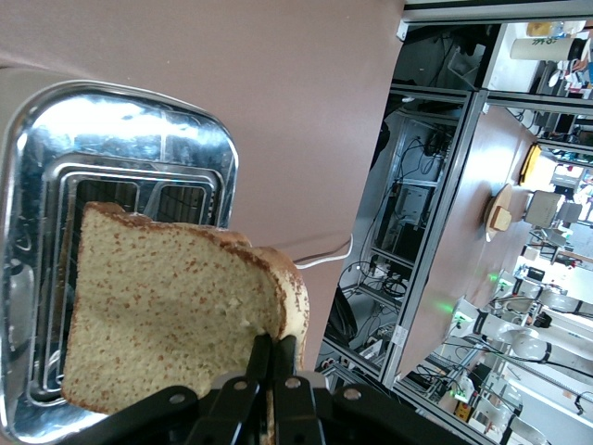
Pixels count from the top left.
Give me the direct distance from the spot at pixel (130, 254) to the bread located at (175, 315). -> Straight line: 3.8 centimeters.
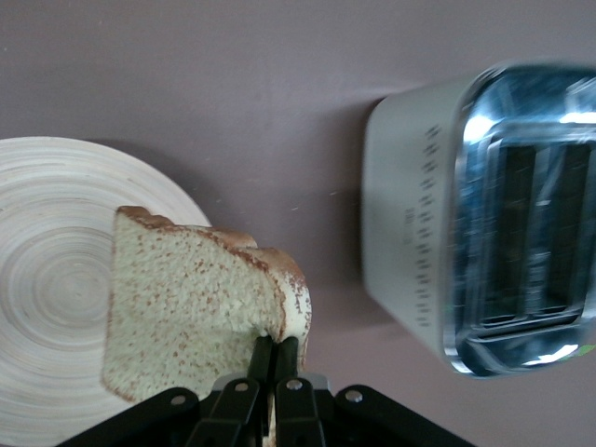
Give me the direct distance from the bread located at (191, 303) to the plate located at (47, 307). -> Straight line: 25.2 centimeters.
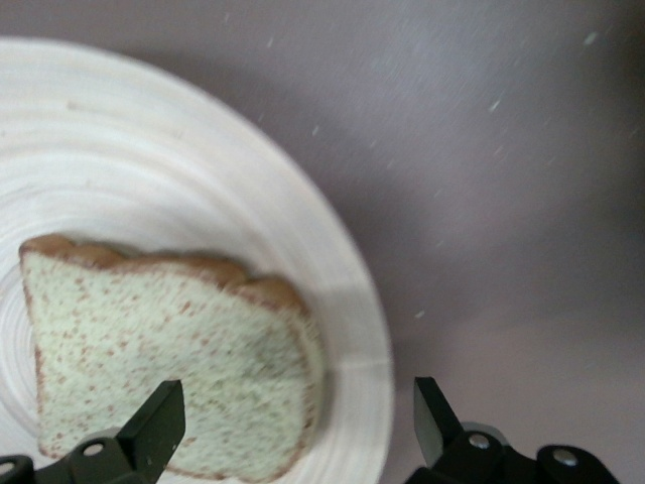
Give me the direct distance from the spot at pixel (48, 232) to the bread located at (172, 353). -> Straight line: 8.6 centimeters.
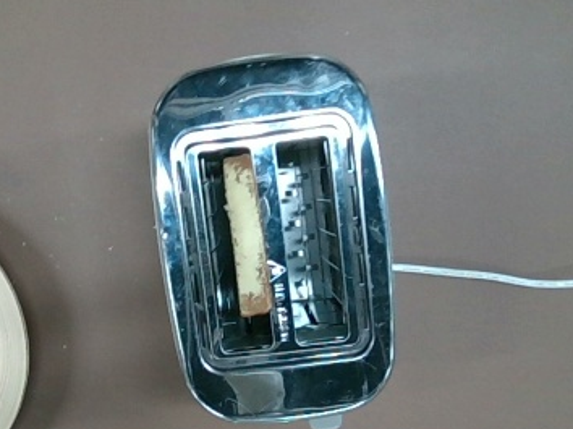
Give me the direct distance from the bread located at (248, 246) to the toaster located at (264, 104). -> Straight line: 9.6 centimeters.
